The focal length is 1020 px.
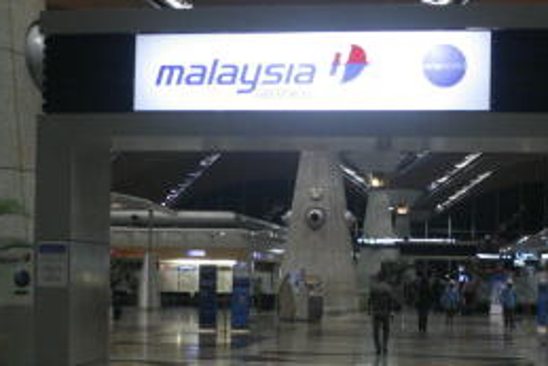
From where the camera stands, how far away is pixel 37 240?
782cm

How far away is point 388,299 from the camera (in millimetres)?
22127

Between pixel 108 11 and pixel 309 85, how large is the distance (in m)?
1.59

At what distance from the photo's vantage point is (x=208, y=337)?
2715 cm

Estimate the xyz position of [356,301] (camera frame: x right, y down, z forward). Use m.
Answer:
(3.55, 5.11, 43.87)

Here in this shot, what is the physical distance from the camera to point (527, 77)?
23.8ft

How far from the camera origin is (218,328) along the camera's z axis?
31725 millimetres

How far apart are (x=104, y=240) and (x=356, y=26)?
9.32 ft

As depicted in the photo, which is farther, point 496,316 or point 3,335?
point 496,316

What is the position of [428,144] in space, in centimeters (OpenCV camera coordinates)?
(116, -28, 777)

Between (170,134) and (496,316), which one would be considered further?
(496,316)

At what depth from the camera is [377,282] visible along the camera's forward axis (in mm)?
22805

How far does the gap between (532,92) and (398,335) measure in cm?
2405

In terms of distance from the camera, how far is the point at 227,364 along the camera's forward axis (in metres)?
19.5

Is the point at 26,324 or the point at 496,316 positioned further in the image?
the point at 496,316

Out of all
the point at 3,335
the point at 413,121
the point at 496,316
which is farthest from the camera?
the point at 496,316

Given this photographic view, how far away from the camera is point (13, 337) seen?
896 cm

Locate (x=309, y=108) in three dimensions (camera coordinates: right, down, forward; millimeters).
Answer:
(258, -527, 7409)

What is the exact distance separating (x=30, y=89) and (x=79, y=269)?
4425 millimetres

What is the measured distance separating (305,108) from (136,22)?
4.57 ft

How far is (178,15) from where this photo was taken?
295 inches

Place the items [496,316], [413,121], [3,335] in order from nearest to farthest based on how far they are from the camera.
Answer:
[413,121], [3,335], [496,316]

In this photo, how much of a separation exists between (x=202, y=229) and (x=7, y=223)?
37994 mm
